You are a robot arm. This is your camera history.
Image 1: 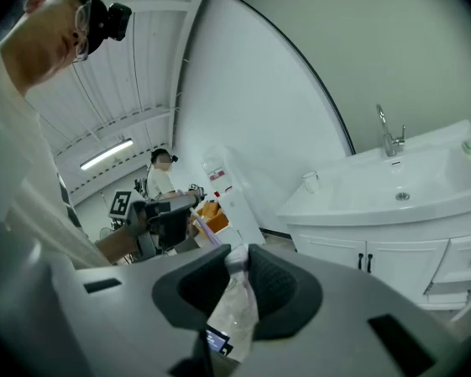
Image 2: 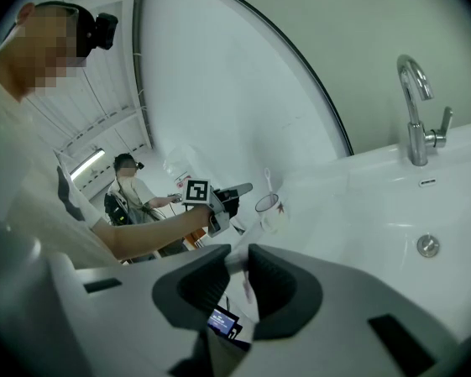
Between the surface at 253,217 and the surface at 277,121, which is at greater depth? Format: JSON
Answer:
{"value": "surface at 253,217"}
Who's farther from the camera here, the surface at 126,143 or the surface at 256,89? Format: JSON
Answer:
{"value": "surface at 126,143"}
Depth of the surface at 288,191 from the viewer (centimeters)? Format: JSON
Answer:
{"value_cm": 49.9}
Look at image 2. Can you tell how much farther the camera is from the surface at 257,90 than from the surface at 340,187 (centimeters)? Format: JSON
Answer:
{"value_cm": 8.5}
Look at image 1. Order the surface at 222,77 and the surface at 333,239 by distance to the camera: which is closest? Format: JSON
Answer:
{"value": "surface at 333,239"}
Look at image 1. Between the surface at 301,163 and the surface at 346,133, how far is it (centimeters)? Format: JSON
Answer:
{"value_cm": 38.0}
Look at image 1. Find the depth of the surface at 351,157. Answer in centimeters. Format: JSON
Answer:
{"value_cm": 56.0}
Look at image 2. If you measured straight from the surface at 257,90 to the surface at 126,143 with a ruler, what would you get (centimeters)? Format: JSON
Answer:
{"value_cm": 370.8}
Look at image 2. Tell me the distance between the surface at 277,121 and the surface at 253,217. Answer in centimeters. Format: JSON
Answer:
{"value_cm": 91.1}
